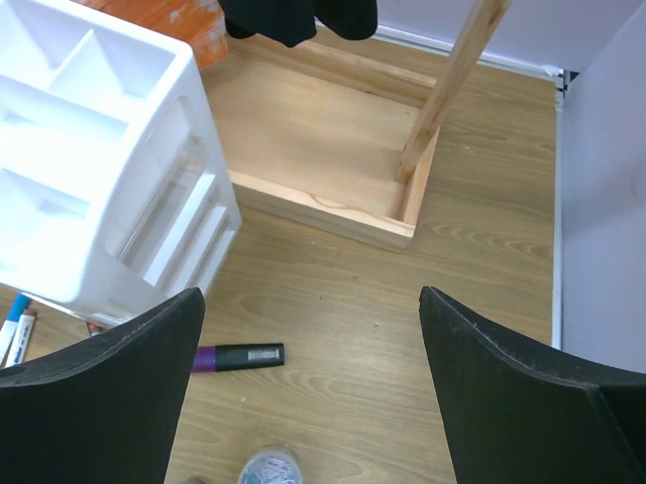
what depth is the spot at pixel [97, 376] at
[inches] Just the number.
3.2
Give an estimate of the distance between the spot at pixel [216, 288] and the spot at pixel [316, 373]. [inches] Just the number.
5.9
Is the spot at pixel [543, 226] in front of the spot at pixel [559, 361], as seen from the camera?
no
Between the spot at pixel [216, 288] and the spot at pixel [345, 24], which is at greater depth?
spot at pixel [216, 288]
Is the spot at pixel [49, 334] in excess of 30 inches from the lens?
no
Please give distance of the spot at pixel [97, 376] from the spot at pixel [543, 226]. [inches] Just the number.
21.9
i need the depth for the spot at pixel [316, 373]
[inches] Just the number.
17.1
